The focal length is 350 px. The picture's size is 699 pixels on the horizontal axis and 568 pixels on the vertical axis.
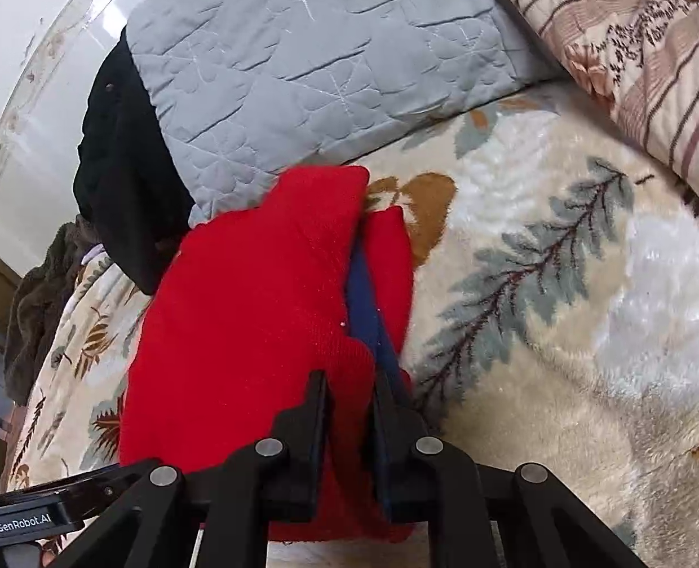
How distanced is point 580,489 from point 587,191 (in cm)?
16.1

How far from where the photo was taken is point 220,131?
31.7cm

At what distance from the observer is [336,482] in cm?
9.6

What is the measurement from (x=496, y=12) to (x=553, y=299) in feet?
0.894

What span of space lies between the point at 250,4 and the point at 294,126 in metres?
0.159

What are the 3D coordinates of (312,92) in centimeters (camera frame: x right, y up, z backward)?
(-3.4, 18.0, -29.1)

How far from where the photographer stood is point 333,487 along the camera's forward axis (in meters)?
0.095

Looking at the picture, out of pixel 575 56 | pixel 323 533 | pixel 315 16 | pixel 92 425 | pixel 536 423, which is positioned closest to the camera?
pixel 323 533

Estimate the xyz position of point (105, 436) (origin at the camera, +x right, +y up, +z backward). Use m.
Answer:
(-0.264, -0.165, -0.282)

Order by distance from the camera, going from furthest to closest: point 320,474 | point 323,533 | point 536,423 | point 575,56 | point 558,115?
point 558,115 → point 575,56 → point 536,423 → point 323,533 → point 320,474

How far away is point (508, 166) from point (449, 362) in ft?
0.493

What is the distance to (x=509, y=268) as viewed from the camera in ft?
0.578

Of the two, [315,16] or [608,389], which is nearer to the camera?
[608,389]

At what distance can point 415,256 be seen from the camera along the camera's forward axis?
22.3 cm

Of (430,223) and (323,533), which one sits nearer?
(323,533)

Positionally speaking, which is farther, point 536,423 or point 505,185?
point 505,185

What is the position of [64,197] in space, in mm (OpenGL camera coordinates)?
(-865, 267, -770)

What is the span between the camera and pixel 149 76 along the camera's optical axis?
0.315m

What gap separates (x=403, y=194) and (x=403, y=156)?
0.191 feet

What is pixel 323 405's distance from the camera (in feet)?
0.319

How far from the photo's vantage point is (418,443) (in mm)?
77

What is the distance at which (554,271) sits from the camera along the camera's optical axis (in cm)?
15.9

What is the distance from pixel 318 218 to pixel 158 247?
31.1 centimetres
